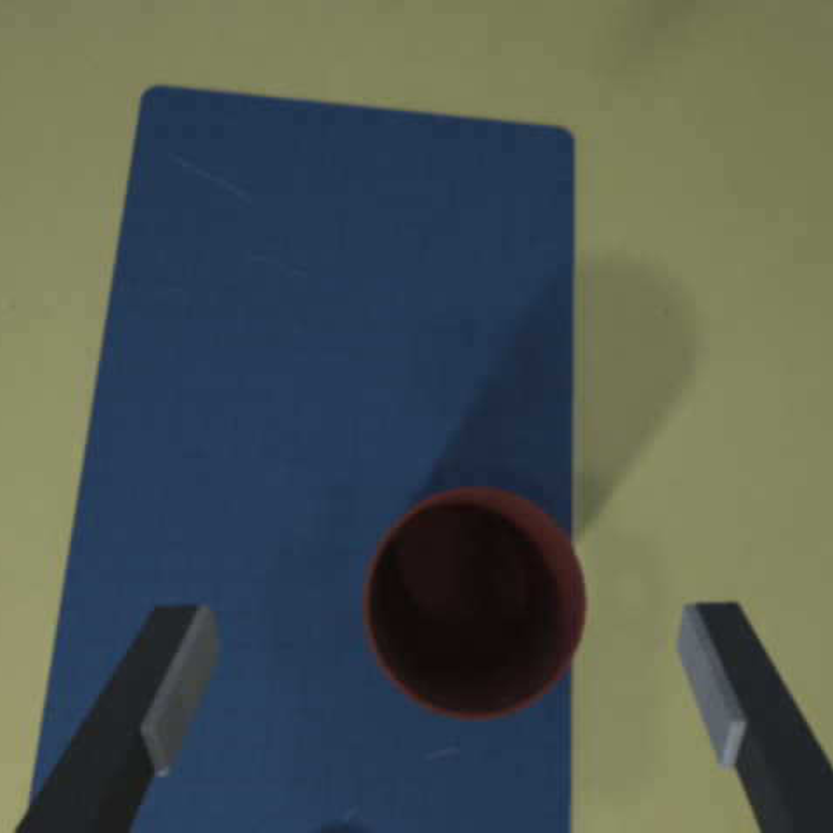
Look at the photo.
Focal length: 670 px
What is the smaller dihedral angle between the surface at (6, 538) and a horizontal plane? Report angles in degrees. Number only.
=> 0
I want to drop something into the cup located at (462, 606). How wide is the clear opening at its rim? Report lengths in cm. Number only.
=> 6.8
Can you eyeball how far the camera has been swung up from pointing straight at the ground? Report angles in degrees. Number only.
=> 12
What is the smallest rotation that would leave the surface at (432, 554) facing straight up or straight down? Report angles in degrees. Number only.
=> 0
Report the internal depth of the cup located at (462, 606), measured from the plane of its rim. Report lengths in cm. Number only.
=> 9.3
